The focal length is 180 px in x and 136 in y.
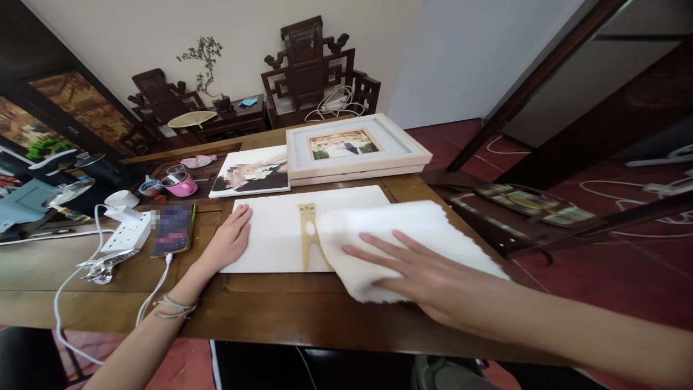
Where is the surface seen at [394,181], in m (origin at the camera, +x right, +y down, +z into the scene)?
(0.087, -0.036, 0.443)

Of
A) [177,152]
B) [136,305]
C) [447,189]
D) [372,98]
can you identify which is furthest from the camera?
[372,98]

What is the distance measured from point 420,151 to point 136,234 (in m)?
0.625

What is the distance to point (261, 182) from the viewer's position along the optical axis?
393 mm

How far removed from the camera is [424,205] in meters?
0.313

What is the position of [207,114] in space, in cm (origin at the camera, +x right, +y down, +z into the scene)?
(-81.5, -68.4, 89.1)

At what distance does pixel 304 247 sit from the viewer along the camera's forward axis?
28.0cm

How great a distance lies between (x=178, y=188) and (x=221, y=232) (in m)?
0.297

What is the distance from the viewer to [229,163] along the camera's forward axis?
1.441ft

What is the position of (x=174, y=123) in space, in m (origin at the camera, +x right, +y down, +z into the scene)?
(-0.945, -0.576, 0.749)

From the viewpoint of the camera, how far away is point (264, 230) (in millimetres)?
293

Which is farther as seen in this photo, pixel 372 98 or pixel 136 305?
pixel 372 98

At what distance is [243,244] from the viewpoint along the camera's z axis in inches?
10.17

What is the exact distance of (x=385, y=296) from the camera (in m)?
0.219

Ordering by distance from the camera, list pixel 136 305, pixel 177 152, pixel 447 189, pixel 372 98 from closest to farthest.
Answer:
pixel 136 305
pixel 177 152
pixel 447 189
pixel 372 98

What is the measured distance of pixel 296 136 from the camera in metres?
0.488

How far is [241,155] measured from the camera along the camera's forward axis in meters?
0.479

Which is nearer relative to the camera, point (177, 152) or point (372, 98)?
point (177, 152)

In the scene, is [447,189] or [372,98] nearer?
[447,189]

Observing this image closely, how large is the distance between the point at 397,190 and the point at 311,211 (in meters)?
0.178

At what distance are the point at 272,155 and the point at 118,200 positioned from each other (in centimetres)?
51.0

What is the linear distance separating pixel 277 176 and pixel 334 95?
1.242m

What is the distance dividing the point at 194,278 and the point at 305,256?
16.8 cm
